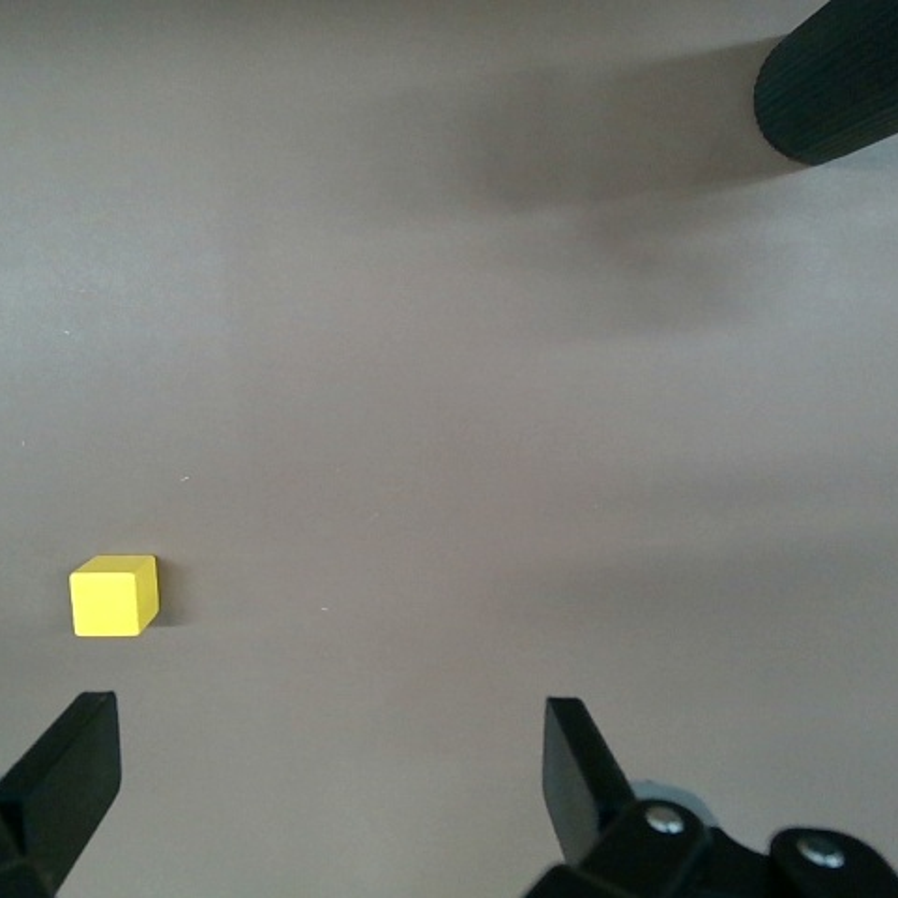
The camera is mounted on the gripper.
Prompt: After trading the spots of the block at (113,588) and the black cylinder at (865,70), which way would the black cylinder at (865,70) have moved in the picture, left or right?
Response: Left

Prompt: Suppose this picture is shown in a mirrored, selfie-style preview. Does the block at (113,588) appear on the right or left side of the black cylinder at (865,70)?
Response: Right

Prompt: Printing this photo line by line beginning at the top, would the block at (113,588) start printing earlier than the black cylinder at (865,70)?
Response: No

